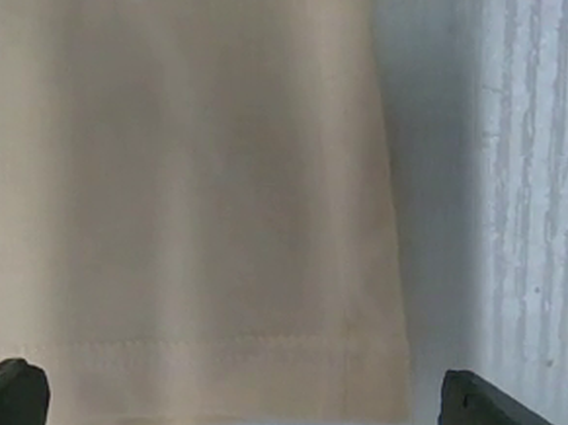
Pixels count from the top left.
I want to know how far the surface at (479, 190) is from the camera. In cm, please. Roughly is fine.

16 centimetres

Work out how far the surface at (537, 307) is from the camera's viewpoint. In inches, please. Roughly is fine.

6 inches

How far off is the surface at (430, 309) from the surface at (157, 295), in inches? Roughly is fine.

2 inches

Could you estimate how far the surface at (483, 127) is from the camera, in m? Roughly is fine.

0.16 metres

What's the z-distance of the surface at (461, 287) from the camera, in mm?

164 millimetres

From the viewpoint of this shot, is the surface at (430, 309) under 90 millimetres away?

no

